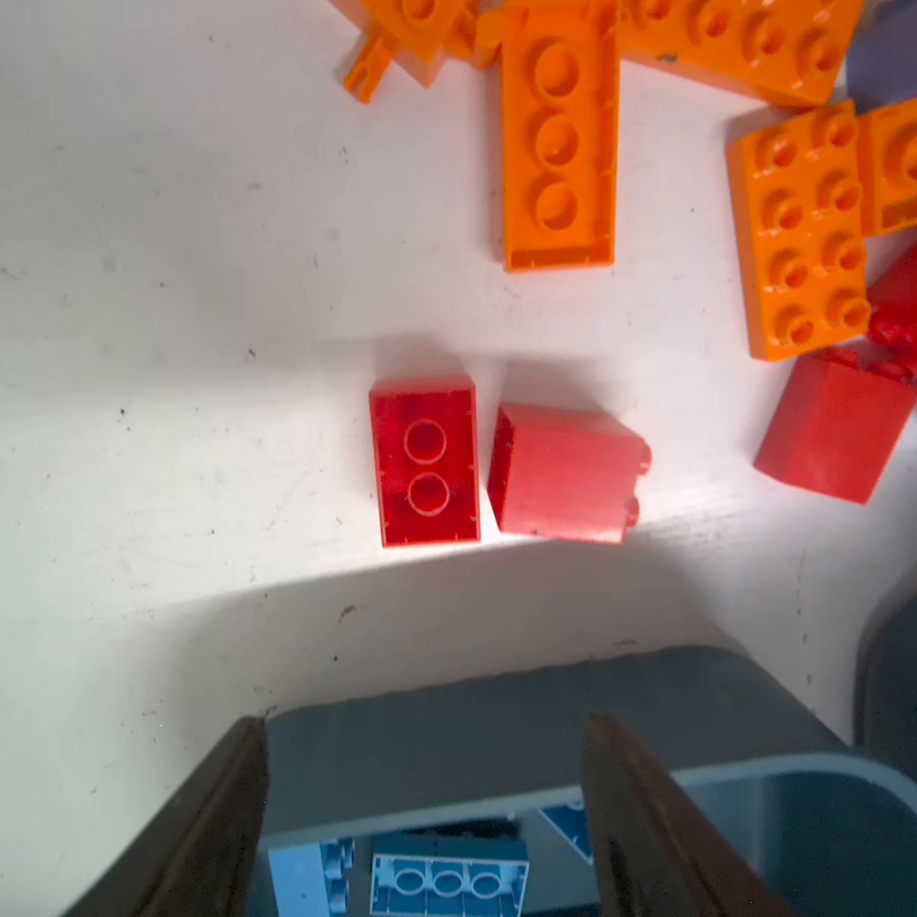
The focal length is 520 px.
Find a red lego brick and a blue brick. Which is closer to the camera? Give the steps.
Red lego brick: pixel (422, 412), depth ≈ 15.6 cm
Blue brick: pixel (458, 876), depth ≈ 21.4 cm
Comparison: 15.6 < 21.4
Answer: red lego brick
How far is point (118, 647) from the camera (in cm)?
20.1
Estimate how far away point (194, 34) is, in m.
0.147
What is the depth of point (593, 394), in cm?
17.6
